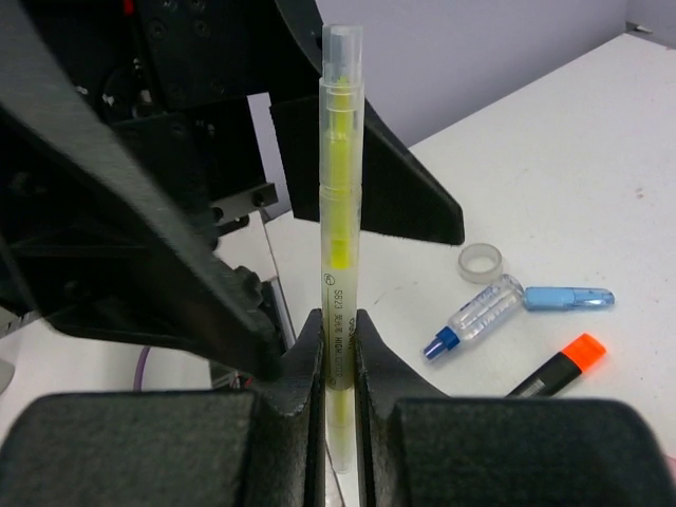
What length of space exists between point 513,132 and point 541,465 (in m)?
0.692

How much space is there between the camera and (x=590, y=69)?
671 mm

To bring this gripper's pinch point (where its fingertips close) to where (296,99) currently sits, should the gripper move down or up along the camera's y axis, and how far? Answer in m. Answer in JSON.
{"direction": "up", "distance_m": 0.072}

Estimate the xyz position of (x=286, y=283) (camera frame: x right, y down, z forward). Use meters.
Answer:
(-0.088, 0.035, 0.614)

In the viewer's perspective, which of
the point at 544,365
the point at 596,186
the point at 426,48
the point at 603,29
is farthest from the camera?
the point at 603,29

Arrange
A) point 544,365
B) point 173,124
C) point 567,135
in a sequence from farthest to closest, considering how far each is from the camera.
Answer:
point 567,135 > point 544,365 > point 173,124

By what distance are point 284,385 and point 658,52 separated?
0.822 m

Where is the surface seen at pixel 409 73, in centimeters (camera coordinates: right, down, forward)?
(10.3, -30.4, 67.4)

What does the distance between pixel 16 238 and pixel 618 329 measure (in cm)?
47.2

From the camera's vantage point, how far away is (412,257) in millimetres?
559

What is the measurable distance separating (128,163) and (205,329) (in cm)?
3.8

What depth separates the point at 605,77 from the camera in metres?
0.646

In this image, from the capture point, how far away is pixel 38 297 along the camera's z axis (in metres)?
0.108

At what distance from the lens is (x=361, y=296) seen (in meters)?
0.549

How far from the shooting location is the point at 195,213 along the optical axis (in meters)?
0.143

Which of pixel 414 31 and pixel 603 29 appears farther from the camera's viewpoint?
pixel 603 29

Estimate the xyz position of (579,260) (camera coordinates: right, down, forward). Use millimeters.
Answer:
(265, 0, 469)

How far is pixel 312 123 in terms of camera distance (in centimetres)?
14.0

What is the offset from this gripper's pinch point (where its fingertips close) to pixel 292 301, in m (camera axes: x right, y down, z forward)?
(-0.075, 0.041, 0.438)

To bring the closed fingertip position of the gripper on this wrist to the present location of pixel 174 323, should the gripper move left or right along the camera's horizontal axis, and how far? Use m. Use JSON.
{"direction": "left", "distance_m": 0.037}

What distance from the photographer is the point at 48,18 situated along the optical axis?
0.117 metres

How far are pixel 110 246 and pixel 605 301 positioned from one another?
0.458m

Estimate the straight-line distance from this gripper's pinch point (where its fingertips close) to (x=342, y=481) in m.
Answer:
0.330

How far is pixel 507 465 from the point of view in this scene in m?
0.031

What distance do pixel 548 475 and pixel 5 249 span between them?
0.410ft

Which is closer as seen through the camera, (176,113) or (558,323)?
(176,113)

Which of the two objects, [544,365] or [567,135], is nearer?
[544,365]
